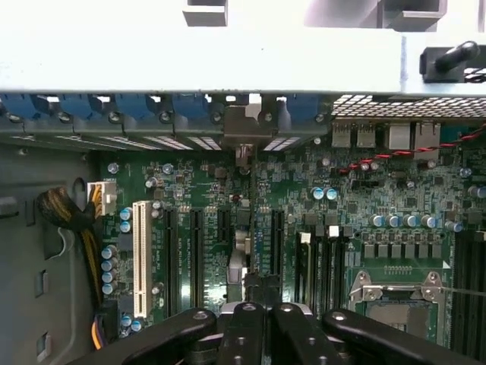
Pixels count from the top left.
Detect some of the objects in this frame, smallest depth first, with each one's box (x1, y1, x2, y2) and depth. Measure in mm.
blue plastic clip: [172, 94, 208, 119], 107 mm
blue plastic clip: [0, 94, 49, 120], 107 mm
blue plastic clip: [115, 94, 157, 119], 108 mm
blue plastic clip: [59, 94, 103, 120], 108 mm
blue plastic clip: [286, 94, 320, 121], 108 mm
black yellow cable bundle: [36, 186, 106, 349], 161 mm
white power connector: [87, 181, 117, 216], 213 mm
white expansion slot: [132, 201, 152, 318], 218 mm
blue capacitor: [311, 187, 324, 200], 221 mm
blue capacitor: [119, 207, 133, 221], 222 mm
black memory slot: [190, 208, 204, 307], 222 mm
blue capacitor: [119, 221, 131, 233], 222 mm
black memory slot: [333, 237, 346, 308], 222 mm
black expansion slot: [217, 208, 233, 243], 222 mm
black expansion slot: [163, 208, 181, 316], 223 mm
blue capacitor: [444, 221, 463, 233], 225 mm
blue capacitor: [120, 316, 132, 327], 225 mm
black memory slot: [270, 210, 285, 283], 226 mm
blue capacitor: [131, 320, 142, 332], 226 mm
green motherboard: [100, 138, 482, 346], 229 mm

